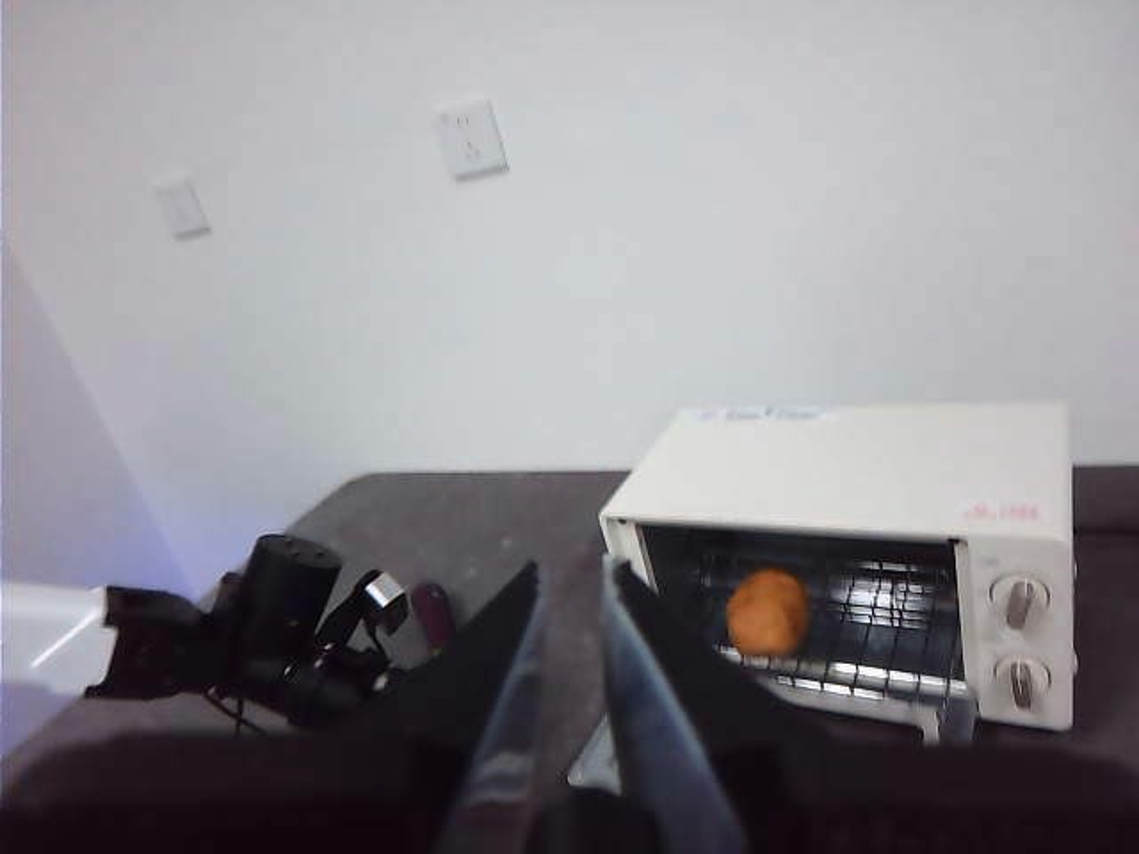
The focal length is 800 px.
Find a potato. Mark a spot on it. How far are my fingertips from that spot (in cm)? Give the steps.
Where the fingertips would meet: pixel (583, 579), depth ≈ 13.4 cm
Potato: pixel (769, 611), depth ≈ 67.8 cm
Ahead = object depth − fingertip depth = 67.8 − 13.4 = 54.4 cm
Right of the fingertips ≈ 15.7 cm
Down from the fingertips ≈ 13.2 cm
Distance = √(ahead² + right² + down²) = √(54.4² + 15.7² + 13.2²) = 58.1 cm
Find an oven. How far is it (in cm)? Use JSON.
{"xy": [855, 467], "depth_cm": 67.7}
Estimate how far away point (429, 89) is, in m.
1.04
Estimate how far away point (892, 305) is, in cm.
94.6
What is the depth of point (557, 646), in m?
0.87
